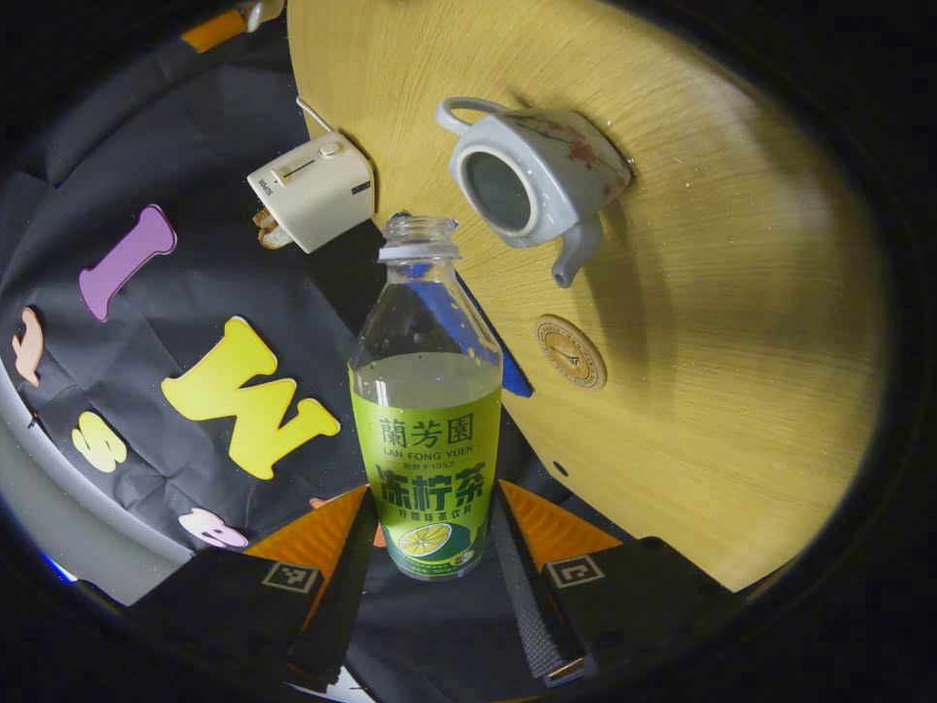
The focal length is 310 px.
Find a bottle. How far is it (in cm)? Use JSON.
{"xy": [425, 360], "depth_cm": 9.4}
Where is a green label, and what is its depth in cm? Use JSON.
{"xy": [430, 446], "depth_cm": 9.4}
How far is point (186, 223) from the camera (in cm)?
45.3
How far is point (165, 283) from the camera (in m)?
0.469
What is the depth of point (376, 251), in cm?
55.8
